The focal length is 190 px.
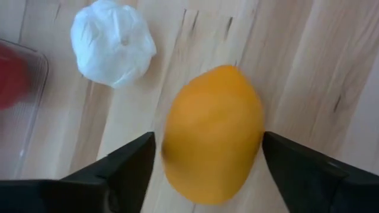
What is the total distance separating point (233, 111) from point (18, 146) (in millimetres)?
240

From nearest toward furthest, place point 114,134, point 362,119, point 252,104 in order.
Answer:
point 252,104 < point 362,119 < point 114,134

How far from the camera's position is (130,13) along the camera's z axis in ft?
0.422

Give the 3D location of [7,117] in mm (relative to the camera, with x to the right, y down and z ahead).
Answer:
(-202, 10, 208)

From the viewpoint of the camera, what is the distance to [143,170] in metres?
0.088

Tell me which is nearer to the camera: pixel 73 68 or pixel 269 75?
pixel 269 75

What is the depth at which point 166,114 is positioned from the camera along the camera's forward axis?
156mm

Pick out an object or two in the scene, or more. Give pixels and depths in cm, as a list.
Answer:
- orange-yellow round fruit [214,136]: 9.2 cm
- white garlic bulb [112,41]: 12.0 cm

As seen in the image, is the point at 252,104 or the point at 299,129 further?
the point at 299,129

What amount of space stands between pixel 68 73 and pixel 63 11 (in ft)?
0.199

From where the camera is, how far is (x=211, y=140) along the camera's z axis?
0.092 meters

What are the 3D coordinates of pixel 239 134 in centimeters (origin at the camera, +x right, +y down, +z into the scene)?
(2.3, 1.3, 9.3)

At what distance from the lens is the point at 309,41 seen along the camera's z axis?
12.6 cm

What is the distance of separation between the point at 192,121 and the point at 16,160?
0.741ft

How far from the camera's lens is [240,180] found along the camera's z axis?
10.4cm

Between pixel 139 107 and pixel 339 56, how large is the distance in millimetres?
149

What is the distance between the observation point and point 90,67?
0.118 metres

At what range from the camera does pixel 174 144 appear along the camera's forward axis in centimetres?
10.1
